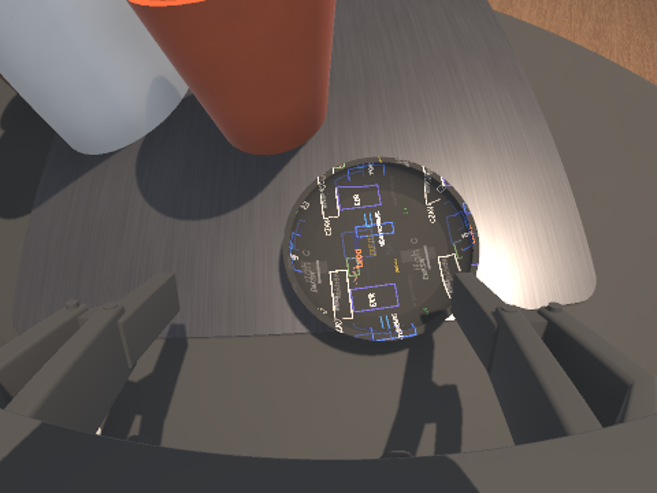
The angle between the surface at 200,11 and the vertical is 7 deg.
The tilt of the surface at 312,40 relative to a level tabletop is 83 deg.
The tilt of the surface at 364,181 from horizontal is 43 deg.
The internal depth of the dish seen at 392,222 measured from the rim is 0.011 m.
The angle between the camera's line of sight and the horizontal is 68 deg.
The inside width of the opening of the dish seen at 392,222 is 0.081 m.
